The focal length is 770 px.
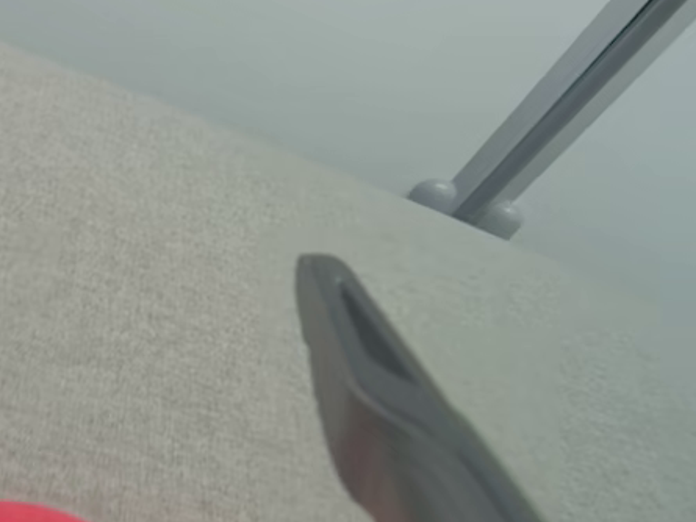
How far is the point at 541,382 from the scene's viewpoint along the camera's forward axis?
1.056 ft

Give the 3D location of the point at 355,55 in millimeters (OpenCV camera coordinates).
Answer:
(6, -166, 627)

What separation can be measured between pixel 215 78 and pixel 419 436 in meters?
0.57

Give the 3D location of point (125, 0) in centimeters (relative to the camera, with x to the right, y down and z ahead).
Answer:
(-16.6, -20.0, 55.6)

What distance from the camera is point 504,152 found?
726 mm

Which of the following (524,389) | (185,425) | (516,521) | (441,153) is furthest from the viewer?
(441,153)

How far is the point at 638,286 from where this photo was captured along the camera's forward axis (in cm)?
86.4

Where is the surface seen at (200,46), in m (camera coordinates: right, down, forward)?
(-0.115, -0.172, 0.594)

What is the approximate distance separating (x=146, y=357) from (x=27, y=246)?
51mm

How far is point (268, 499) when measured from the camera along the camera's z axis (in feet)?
0.67

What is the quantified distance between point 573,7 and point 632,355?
351 millimetres

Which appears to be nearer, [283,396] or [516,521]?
[516,521]

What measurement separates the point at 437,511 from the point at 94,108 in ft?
0.85

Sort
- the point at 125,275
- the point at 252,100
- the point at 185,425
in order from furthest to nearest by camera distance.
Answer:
the point at 252,100 > the point at 125,275 > the point at 185,425

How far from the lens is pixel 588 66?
682 mm

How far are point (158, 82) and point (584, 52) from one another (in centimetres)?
34.6

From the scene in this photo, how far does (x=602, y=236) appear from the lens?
0.81 metres

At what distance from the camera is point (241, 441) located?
0.21 meters

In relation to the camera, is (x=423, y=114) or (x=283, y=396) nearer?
(x=283, y=396)

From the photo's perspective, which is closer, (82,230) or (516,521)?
(516,521)

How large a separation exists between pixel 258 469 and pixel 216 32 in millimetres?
452

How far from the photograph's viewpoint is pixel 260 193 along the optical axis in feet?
1.03

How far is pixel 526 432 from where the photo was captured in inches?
11.43
